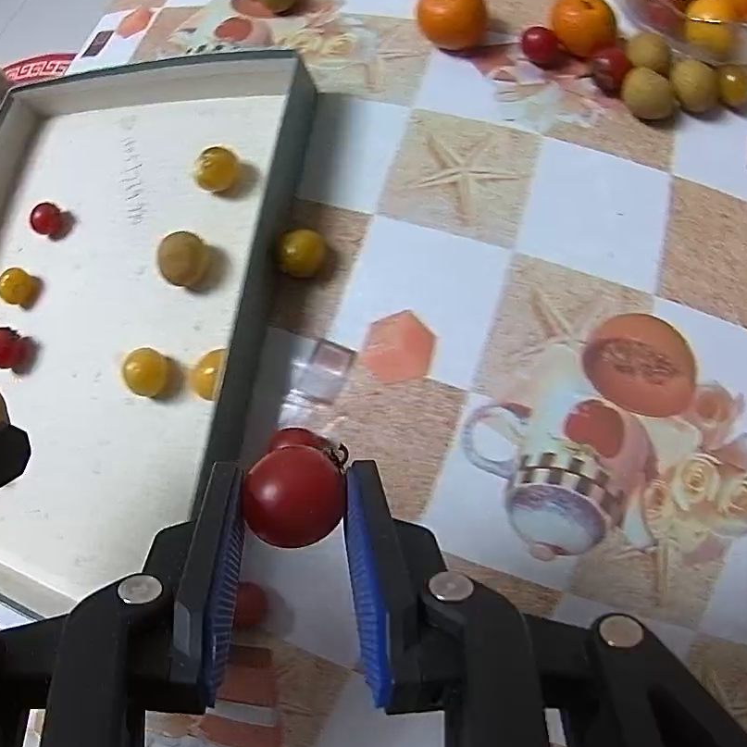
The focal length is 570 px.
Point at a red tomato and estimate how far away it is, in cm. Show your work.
Position in the image: (293, 495)
Endpoints: (293, 444), (293, 549)
Size in the image = 549 - 444 = 105 px
Real size ≈ 2.2 cm
Distance = focal length · real size / size in the image = 570 · 2.2 / 105 = 11.9 cm
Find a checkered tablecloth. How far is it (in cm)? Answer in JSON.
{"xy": [722, 262], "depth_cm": 19.8}
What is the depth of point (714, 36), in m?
0.18
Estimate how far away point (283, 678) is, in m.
0.21
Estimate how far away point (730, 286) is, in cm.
19.4
